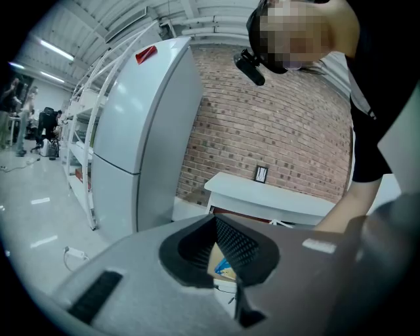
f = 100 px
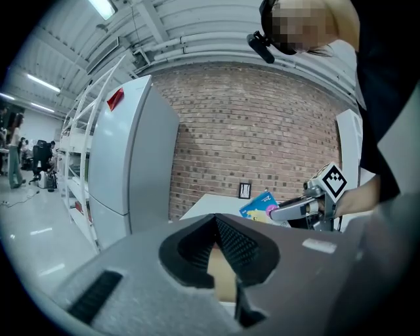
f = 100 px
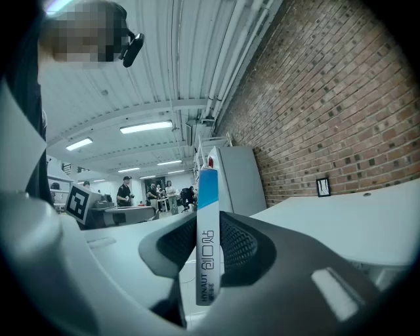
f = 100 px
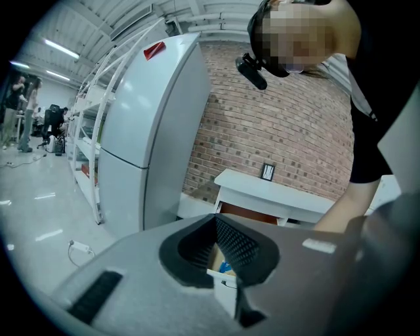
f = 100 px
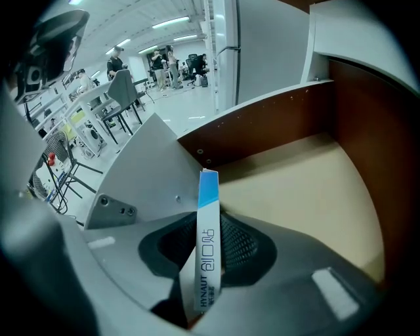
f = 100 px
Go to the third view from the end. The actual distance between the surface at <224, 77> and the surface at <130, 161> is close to 4672mm.
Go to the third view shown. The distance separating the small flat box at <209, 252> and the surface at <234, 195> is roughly 1101mm.
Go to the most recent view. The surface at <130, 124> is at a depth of 1396mm.
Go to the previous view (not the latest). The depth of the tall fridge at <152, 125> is 370mm.
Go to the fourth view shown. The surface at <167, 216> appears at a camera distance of 777mm.
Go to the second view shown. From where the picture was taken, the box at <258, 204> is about 214mm away.
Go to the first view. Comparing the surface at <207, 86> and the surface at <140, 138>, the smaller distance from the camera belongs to the surface at <140, 138>.
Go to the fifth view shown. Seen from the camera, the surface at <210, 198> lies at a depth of 98mm.
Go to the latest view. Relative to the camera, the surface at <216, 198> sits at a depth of 98mm.
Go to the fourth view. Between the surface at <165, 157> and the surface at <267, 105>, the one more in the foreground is the surface at <165, 157>.
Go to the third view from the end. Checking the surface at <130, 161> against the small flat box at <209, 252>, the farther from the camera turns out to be the surface at <130, 161>.
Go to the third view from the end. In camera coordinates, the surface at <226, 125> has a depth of 2092mm.
